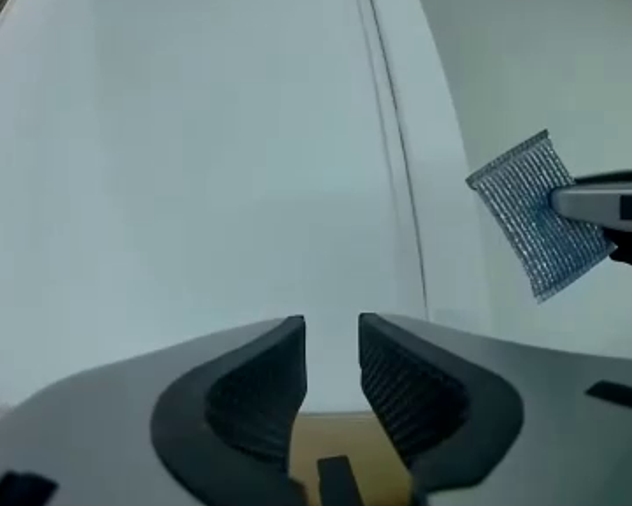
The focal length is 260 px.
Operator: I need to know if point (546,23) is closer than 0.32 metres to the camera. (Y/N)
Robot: N.
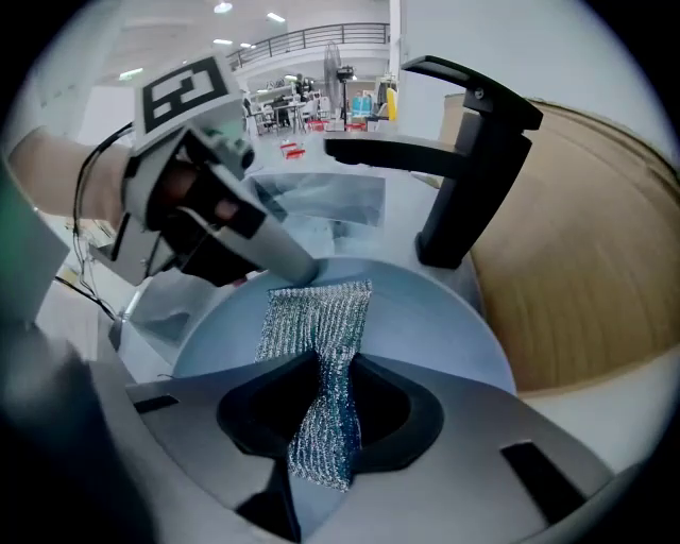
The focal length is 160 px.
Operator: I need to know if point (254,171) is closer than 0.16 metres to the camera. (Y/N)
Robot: N.
